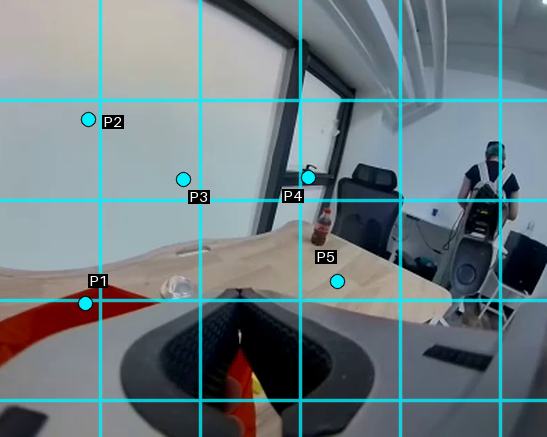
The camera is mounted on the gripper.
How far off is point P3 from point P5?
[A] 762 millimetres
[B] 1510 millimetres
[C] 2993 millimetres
A
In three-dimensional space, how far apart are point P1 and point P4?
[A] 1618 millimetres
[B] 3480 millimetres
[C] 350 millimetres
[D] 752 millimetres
A
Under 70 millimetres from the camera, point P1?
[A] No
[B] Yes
A
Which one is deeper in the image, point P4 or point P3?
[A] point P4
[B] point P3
A
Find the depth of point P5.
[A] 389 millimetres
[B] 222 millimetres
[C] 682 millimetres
C
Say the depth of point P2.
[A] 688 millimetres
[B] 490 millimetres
B
